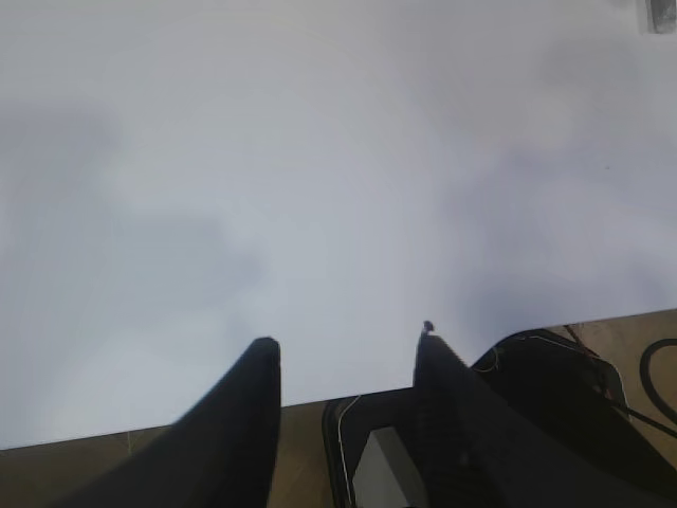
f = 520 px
- range to the spot at (171, 432): 8.0cm
- depth of the spot at (222, 383): 9.6cm
- the spot at (294, 266) depth estimate: 33.8cm
- depth reading for the spot at (226, 395): 9.0cm
